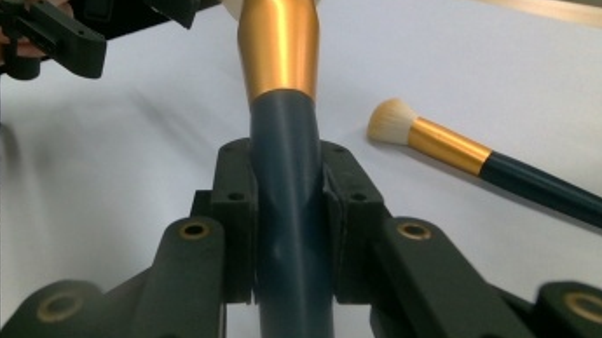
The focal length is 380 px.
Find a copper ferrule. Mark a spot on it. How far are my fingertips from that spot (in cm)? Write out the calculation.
Where the fingertips would meet: pixel (277, 169), depth ≈ 11.2 cm
Copper ferrule: pixel (433, 140), depth ≈ 23.1 cm
Ahead = object depth − fingertip depth = 23.1 − 11.2 = 11.9 cm
Right of the fingertips ≈ 10.5 cm
Down from the fingertips ≈ -1.1 cm
Straight-line distance = √(ahead² + right² + down²) = √(11.9² + 10.5² + (-1.1)²) = 15.9 cm
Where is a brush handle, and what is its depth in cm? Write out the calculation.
Pixel: (505, 171)
Edge pixels: (546, 207), (558, 179)
Span in pixels = √((558 − 546)² + (207 − 179)²) = 30 px
Physical span ≈ 1.5 cm
Distance from the camera = focal length × physical span ÷ span in pixels = 380 × 1.5 ÷ 30 = 19.0 cm
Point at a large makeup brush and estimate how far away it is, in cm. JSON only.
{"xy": [398, 126], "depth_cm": 24.2}
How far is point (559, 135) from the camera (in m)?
0.239
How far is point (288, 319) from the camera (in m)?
0.072
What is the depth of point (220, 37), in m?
0.442
